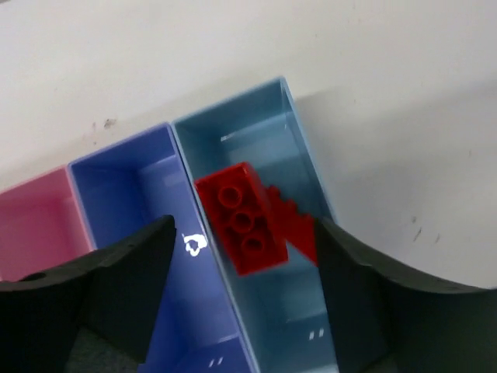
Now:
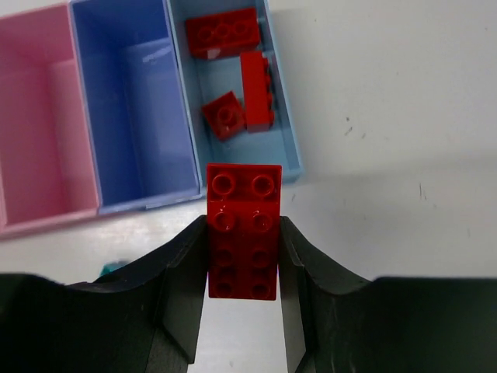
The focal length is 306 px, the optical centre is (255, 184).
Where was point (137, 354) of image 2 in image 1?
on the gripper
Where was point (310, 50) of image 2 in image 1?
[354, 139]
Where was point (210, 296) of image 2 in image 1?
moved
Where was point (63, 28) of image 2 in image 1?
[66, 179]
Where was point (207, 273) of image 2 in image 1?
on the gripper
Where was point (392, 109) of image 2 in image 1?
[469, 199]
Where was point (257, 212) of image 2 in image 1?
moved
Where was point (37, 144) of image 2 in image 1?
hidden
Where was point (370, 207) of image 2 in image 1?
hidden
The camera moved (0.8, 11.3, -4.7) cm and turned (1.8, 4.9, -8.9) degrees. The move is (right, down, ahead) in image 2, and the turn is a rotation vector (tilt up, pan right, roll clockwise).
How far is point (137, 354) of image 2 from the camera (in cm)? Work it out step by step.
In image 1: it moves with the camera, so can't triangulate
Depth: about 6.5 cm
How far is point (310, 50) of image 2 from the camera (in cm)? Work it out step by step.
In image 1: (354, 139)
Lens distortion: small
Corrected for the turn = (354, 139) rotated by (-1.8, -4.9, 8.9) degrees = (330, 163)
Parallax in y = 163 - 50 = 113 px
Pixels from centre = 163 - 184 = -21 px
Depth = (focal length * move down - pixels from centre * move ahead) / parallax = (306 * 11.3 - (-21) * (-4.7)) / 113 = (3457.8 - 98.7) / 113 = 3359.1 / 113 = 29.7 cm
